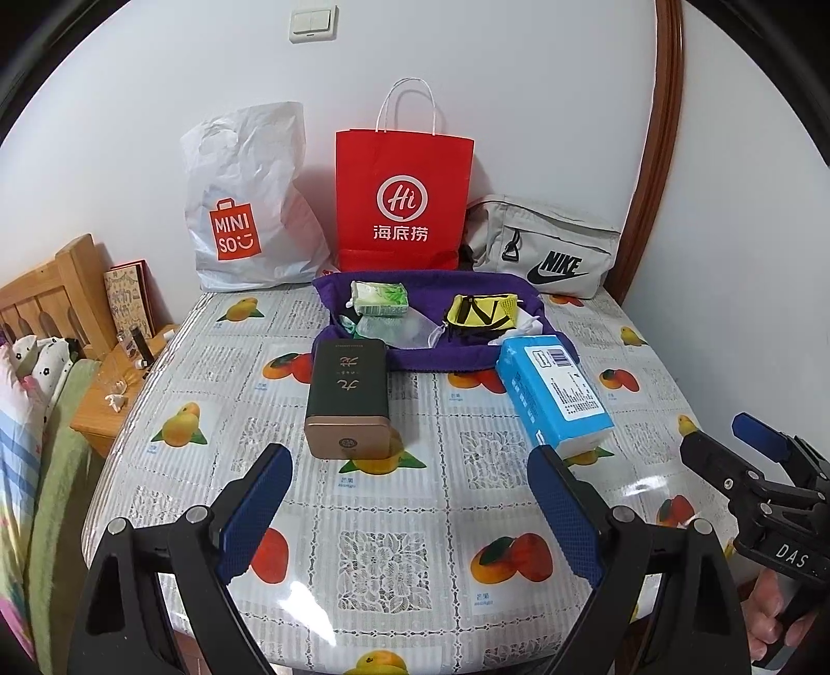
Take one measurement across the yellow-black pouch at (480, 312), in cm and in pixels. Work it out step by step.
True size ≈ 10.6 cm
Opposite edges: (446, 313), (517, 312)
Size in pixels = √((517 - 446)² + (313 - 312)²) = 71 px
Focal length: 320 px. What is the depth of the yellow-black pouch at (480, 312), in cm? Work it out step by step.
Distance = focal length · true size / size in pixels = 320 · 10.6 / 71 = 47.8 cm
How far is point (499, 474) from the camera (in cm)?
31.3
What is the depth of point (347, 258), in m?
0.569
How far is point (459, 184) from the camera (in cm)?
47.6
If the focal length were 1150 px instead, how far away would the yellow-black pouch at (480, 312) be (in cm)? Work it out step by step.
Distance = focal length · true size / size in pixels = 1150 · 10.6 / 71 = 171.7 cm
